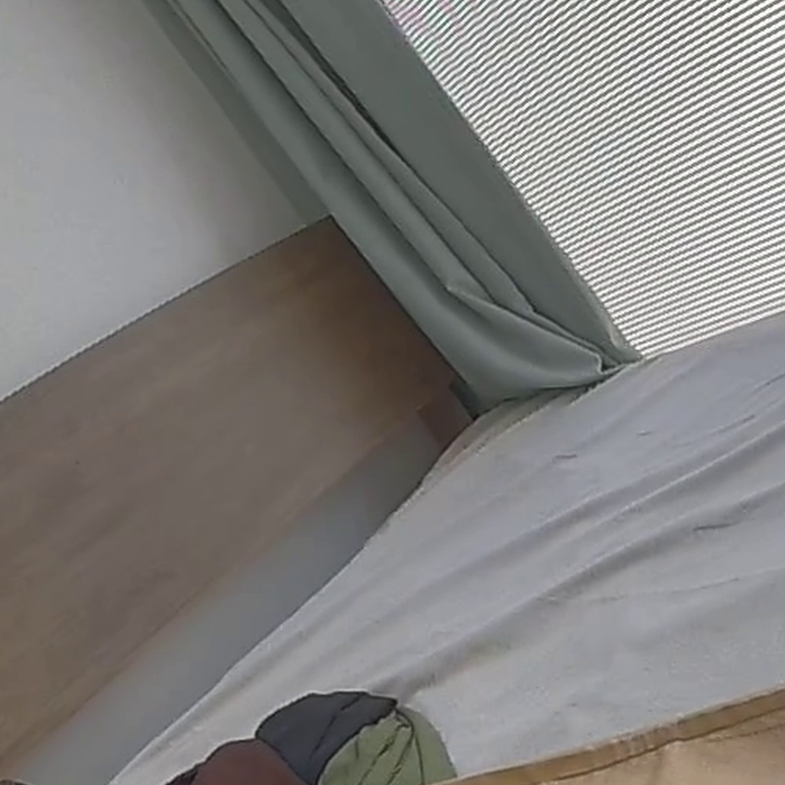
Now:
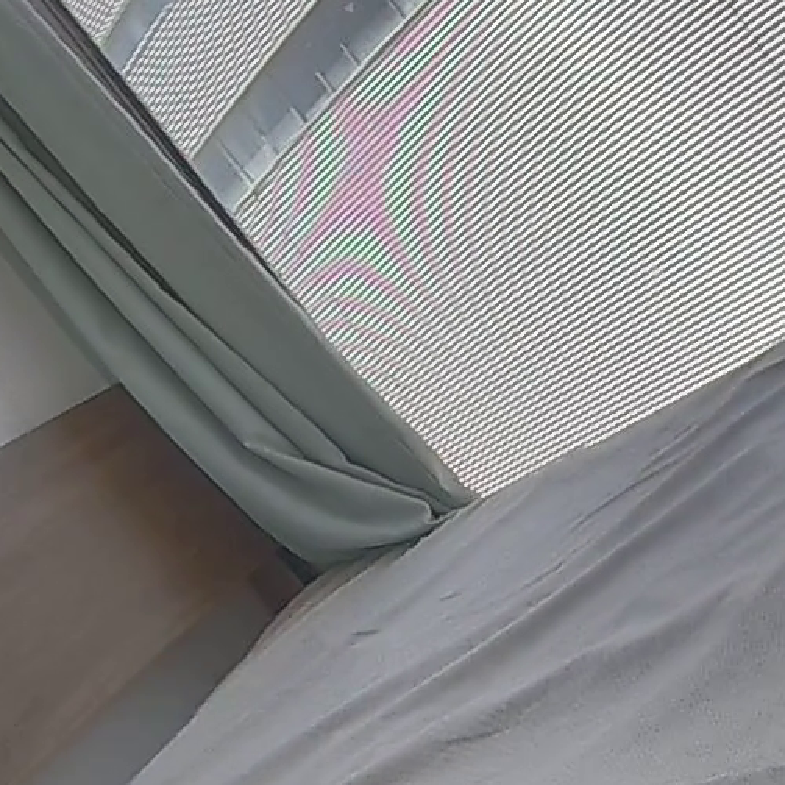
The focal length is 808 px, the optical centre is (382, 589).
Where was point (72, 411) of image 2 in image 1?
[287, 240]
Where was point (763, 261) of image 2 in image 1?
out of view
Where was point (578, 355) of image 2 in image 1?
[748, 242]
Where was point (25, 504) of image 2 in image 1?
[247, 322]
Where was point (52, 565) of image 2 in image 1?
[270, 377]
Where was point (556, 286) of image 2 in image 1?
[738, 182]
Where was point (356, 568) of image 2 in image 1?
[531, 407]
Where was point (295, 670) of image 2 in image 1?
[500, 481]
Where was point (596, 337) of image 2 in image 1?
[766, 230]
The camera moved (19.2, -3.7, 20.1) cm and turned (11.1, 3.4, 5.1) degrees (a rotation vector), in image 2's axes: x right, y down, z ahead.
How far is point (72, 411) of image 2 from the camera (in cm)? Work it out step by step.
In image 1: (287, 240)
Lens distortion: too large to triangulate
Depth by eye ≈ 120.9 cm
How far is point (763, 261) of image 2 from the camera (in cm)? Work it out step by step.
In image 1: out of view, so can't triangulate
Depth by eye ≈ 86.4 cm
